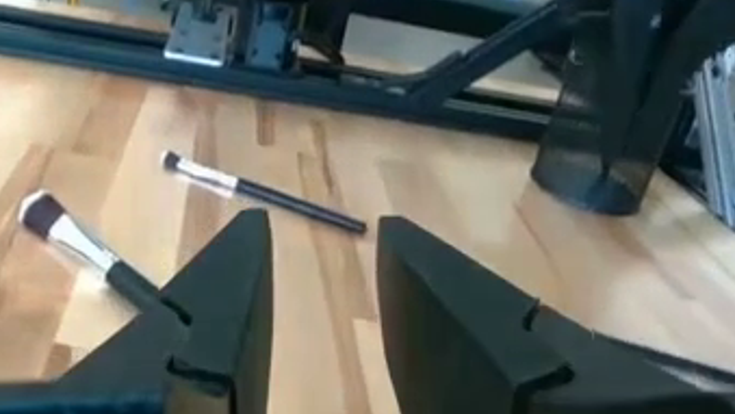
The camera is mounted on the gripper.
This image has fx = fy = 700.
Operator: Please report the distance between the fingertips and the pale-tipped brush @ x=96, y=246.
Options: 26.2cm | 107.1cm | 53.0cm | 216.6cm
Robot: 26.2cm
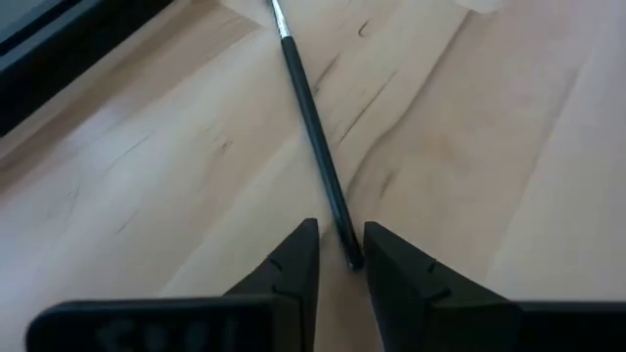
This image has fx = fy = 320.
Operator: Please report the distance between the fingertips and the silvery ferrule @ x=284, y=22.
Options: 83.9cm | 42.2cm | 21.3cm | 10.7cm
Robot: 10.7cm
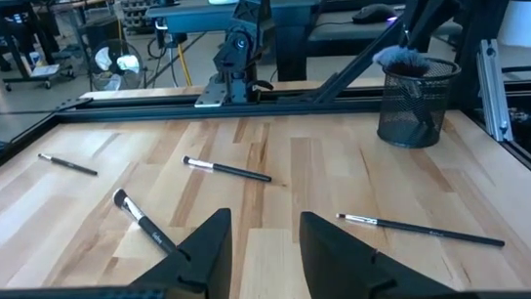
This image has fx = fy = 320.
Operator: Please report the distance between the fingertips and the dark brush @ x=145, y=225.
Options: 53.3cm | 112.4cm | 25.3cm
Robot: 25.3cm
